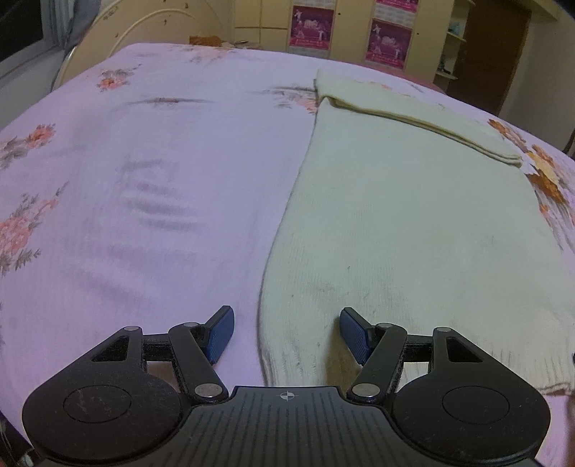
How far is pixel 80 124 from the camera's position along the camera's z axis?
0.991 ft

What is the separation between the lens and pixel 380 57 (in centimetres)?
204.6

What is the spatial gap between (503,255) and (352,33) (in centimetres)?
274.2

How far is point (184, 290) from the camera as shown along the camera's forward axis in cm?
16.2

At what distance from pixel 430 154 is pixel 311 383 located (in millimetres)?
316

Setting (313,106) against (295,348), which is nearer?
(295,348)

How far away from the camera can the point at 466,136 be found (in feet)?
1.191

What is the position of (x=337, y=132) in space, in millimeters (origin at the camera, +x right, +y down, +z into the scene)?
(58, -147, 306)

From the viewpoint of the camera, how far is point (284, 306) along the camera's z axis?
0.161 meters

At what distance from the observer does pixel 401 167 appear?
272 mm

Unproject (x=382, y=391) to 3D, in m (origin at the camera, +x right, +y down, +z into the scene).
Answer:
(0.025, 0.037, 0.061)

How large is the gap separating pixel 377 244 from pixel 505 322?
0.422ft

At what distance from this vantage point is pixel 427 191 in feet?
0.815

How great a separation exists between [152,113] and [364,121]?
0.309 meters

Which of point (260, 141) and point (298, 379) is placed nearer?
point (298, 379)

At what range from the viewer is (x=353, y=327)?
0.123 m

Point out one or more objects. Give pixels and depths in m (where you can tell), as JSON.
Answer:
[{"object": "cream knitted garment", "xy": [402, 223], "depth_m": 0.214}, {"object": "brown door", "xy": [495, 47]}, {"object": "floral pink bedspread", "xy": [151, 187], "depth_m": 0.218}]

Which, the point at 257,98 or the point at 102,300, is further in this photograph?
the point at 257,98
